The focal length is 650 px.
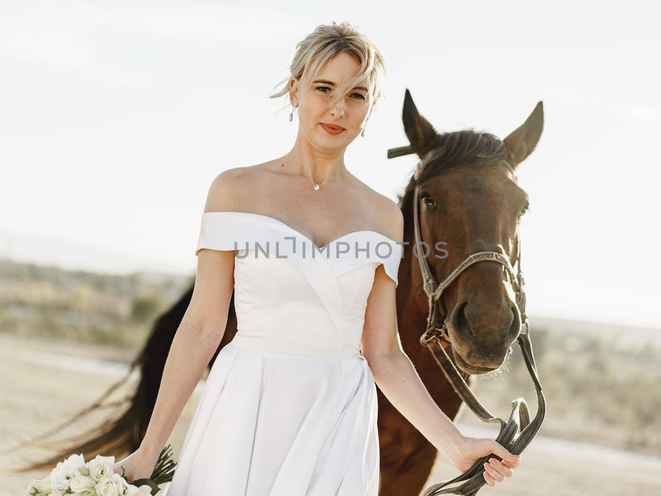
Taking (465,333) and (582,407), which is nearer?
(465,333)

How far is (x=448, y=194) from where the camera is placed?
2.69 metres

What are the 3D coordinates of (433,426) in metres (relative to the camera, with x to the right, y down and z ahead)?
(0.33, 0.57, 2.06)

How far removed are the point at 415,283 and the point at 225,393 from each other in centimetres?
116

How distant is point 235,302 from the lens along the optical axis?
207 centimetres

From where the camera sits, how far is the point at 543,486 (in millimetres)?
6910

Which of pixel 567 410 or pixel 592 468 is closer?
pixel 592 468

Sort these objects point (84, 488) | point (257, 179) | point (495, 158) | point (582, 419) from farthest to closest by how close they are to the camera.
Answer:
point (582, 419)
point (495, 158)
point (257, 179)
point (84, 488)

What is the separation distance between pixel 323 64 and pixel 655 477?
7.21 m

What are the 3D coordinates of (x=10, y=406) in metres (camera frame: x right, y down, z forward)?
(-4.31, 2.13, 8.80)

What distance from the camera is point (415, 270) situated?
284 cm

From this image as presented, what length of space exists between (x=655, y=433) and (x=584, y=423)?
3.95 ft

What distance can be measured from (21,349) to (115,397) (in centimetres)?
435

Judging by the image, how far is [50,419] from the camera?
326 inches

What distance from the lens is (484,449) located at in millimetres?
1983

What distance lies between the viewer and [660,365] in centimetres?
1800

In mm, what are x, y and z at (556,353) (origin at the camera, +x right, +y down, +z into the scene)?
(6939, 3224, 19858)

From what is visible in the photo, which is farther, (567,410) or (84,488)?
(567,410)

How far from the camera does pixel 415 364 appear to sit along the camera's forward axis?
9.62ft

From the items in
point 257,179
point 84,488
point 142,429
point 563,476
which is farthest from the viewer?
point 563,476

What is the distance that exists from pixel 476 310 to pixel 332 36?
1062mm

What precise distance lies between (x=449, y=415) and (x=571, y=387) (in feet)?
40.2

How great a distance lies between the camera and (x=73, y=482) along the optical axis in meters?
1.75
